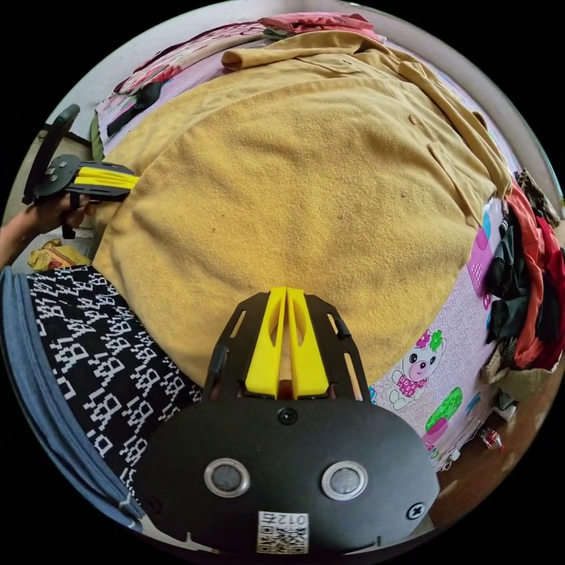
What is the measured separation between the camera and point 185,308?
0.600 ft

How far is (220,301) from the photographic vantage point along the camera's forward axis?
0.18 metres

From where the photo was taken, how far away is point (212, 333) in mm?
187

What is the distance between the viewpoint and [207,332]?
188 mm

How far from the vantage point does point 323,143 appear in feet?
0.44

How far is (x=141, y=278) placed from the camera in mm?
181

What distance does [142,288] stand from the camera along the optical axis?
7.20 inches

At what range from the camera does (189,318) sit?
0.608ft
